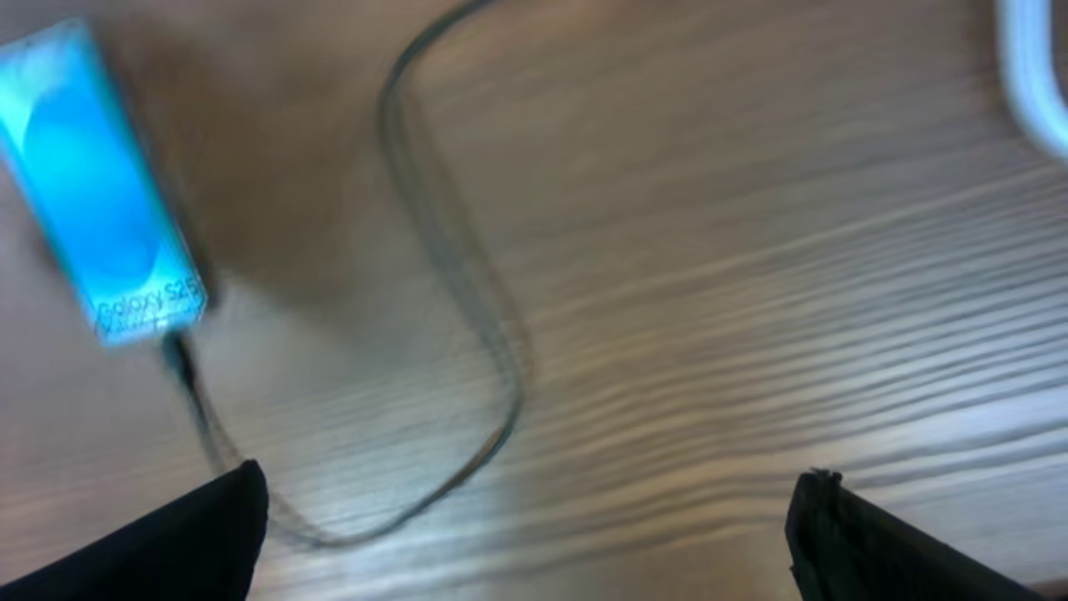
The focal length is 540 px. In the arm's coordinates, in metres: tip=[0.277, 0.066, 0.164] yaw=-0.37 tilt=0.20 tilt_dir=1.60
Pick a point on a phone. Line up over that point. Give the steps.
Phone: pixel (69, 141)
Going straight down, the gripper lands at: (558, 282)
Offset right in the image ~ -0.241 m
Offset up in the image ~ 0.068 m
Image right, in the arm's axes = (cos(yaw), sin(yaw)) = (cos(-0.37), sin(-0.37)) = (0.932, -0.362)
Image up, in the arm's axes = (-sin(yaw), cos(yaw)) = (0.362, 0.932)
Move = offset right * image right + offset up * image up = -0.241 * (0.932, -0.362) + 0.068 * (0.362, 0.932) = (-0.200, 0.151) m
Target = tip + move = (0.277, 0.066) + (-0.200, 0.151) = (0.077, 0.217) m
Distance to move = sqrt((-0.200)**2 + 0.151**2) = 0.251 m
Lined up before moving (within 0.02 m)? 0.251 >= 0.02, so no
